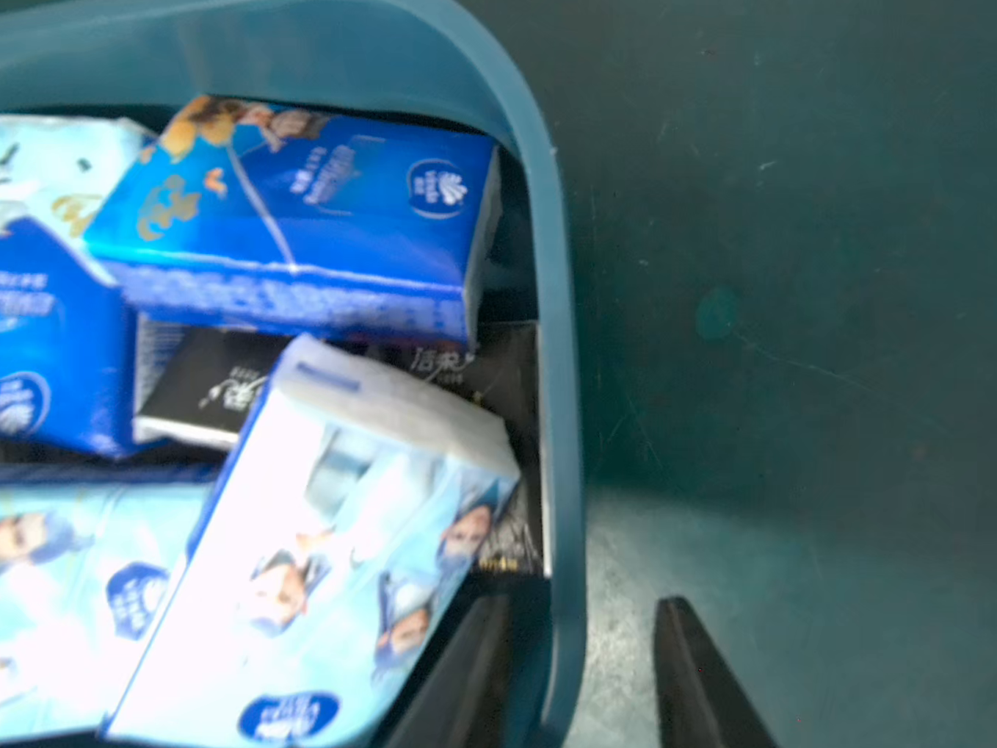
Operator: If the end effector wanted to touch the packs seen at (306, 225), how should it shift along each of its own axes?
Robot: 5.3 centimeters left, 6.5 centimeters up, 4.0 centimeters forward.
